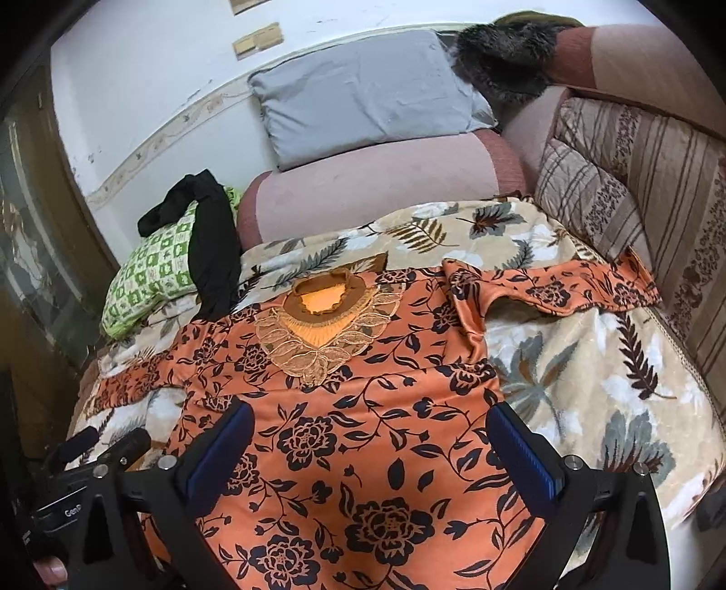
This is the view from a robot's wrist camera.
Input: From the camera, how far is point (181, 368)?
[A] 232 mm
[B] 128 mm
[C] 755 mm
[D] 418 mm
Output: [D]
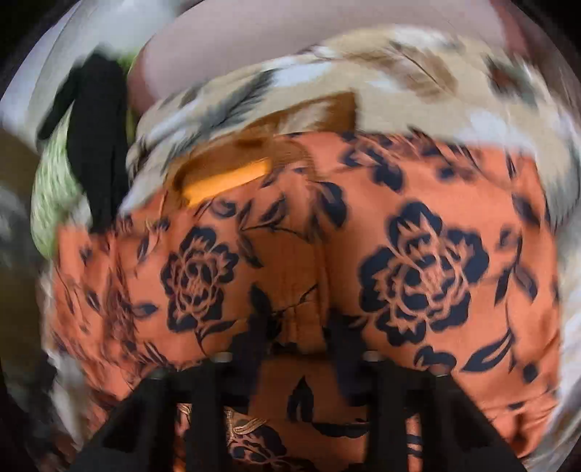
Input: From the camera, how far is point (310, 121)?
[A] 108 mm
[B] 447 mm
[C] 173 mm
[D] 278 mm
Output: [C]
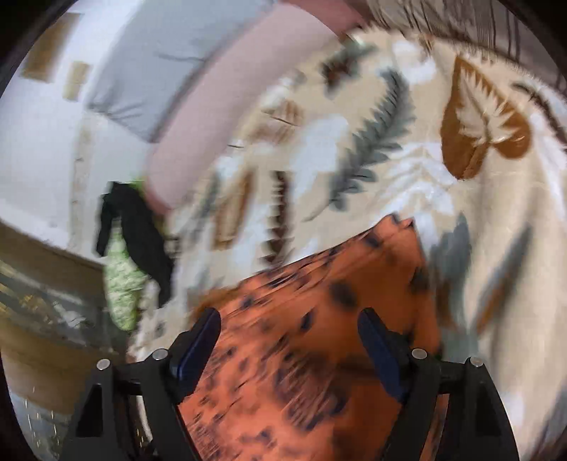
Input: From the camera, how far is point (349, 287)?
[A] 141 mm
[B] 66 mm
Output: [A]
